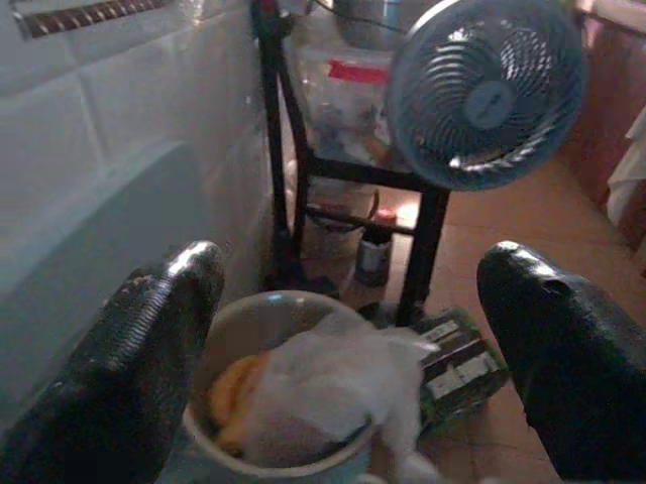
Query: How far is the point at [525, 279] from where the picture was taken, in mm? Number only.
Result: 82
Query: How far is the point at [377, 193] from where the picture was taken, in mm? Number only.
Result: 1171
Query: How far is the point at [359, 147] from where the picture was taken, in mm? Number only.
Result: 884
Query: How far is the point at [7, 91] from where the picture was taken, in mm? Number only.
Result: 318
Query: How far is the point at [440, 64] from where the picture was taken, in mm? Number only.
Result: 494
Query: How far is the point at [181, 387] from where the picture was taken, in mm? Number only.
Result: 78
